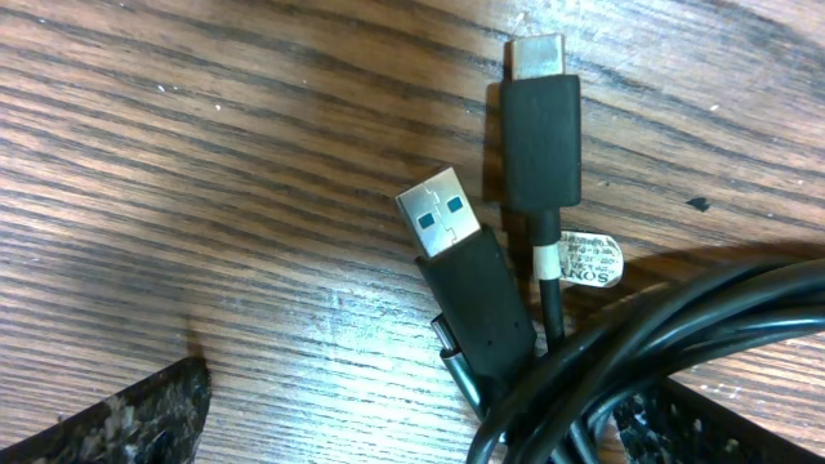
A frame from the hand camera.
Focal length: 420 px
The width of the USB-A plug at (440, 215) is 1.4 centimetres.
